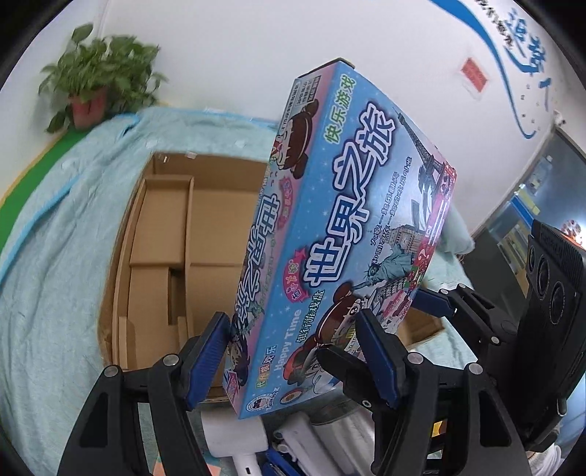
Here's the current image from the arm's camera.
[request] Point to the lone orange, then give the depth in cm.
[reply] lone orange not found
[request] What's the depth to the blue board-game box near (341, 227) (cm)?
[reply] 8.9 cm
